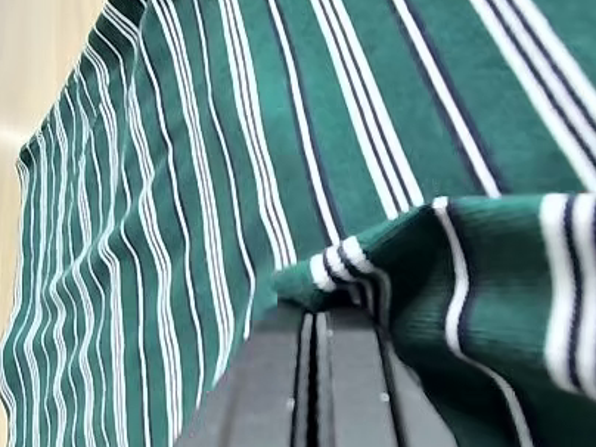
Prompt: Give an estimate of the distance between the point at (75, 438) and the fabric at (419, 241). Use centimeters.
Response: 22.7

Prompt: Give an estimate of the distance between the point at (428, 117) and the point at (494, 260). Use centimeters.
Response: 5.6

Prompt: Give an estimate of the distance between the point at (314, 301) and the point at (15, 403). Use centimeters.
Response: 29.9

